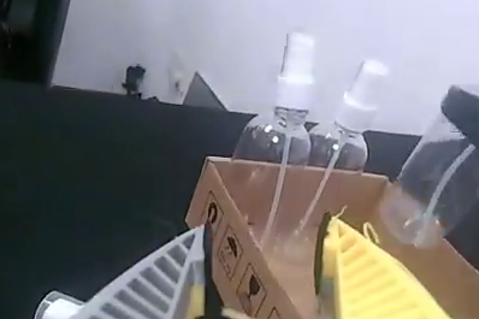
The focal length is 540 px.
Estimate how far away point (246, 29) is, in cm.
120.2
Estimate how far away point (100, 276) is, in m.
0.297
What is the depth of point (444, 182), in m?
0.262
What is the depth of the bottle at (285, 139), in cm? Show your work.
Actual size ~ 4.1 cm
Endpoints: (248, 122), (310, 152)
Apparent size = sqrt((310 - 248)**2 + (152 - 122)**2) = 69 px
Distance from the camera = focal length * actual size / apparent size = 540 * 4.1 / 69 = 32.1 cm
